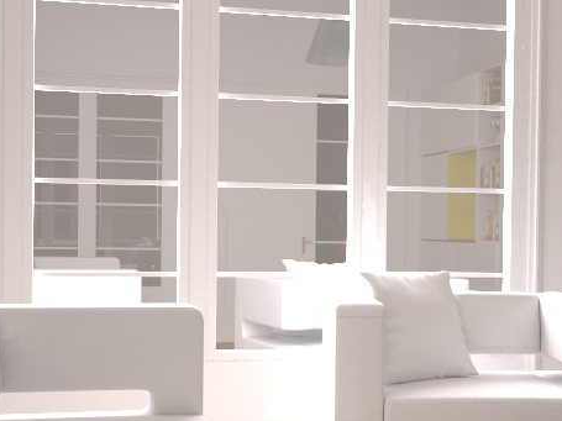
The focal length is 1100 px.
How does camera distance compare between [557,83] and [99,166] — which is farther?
[557,83]

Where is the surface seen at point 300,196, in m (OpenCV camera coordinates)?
(0.09, -0.06, 5.12)

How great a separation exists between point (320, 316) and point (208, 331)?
1.76 feet

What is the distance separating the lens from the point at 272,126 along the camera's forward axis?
5094 mm

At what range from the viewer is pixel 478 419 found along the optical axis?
12.8 feet

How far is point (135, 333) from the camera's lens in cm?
345

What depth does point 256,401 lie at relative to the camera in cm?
502

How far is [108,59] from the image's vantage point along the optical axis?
496cm

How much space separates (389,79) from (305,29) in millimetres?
463

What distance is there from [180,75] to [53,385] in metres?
1.97

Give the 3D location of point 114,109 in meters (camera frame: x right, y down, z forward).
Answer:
(-0.74, -0.45, 4.96)

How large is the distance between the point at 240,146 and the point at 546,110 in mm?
1517

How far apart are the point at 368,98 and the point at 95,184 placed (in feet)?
4.30

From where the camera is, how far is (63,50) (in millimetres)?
4922

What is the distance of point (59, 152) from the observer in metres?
4.92

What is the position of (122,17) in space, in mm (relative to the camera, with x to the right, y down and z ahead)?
(-698, -855, 4973)

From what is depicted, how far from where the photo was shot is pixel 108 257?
4.94 meters

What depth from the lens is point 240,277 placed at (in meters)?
5.06

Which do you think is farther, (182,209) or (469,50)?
(469,50)

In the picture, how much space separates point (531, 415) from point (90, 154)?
2261 millimetres
